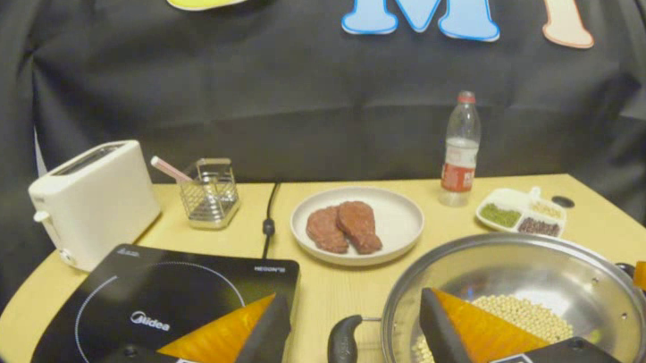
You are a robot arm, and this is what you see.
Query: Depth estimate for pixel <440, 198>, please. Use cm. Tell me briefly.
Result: Maybe 50.8 cm.
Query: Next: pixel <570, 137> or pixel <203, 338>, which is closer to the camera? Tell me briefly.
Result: Closer: pixel <203, 338>
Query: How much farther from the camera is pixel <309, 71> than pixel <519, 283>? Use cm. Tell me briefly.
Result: I'd say 28.4 cm.
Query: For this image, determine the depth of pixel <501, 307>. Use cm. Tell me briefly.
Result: Approximately 24.0 cm.
